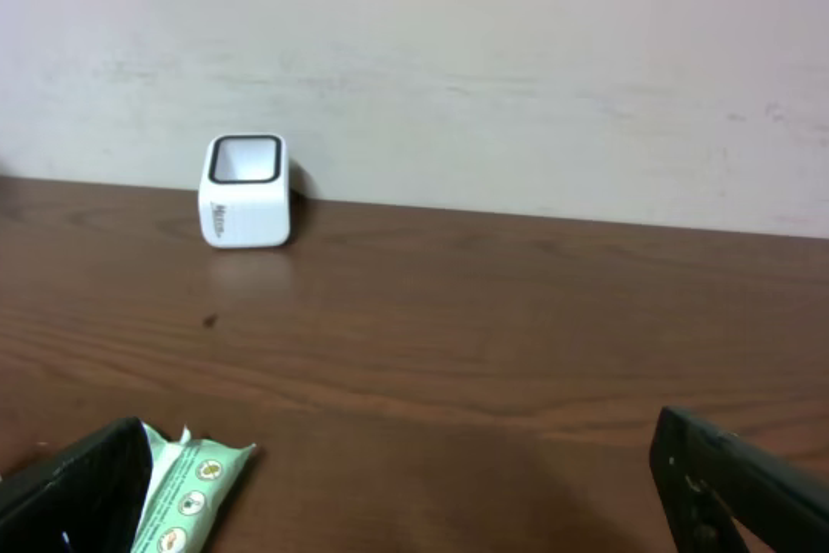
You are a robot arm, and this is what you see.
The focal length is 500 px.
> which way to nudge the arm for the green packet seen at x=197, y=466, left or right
left
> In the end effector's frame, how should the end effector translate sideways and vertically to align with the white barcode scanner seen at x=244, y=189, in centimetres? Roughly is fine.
15 to the left, 6 down
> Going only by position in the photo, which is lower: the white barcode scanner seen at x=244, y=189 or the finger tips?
the finger tips
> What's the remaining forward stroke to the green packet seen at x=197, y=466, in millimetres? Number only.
119
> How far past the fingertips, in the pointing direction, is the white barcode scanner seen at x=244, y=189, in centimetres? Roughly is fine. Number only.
40
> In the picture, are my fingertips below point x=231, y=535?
no
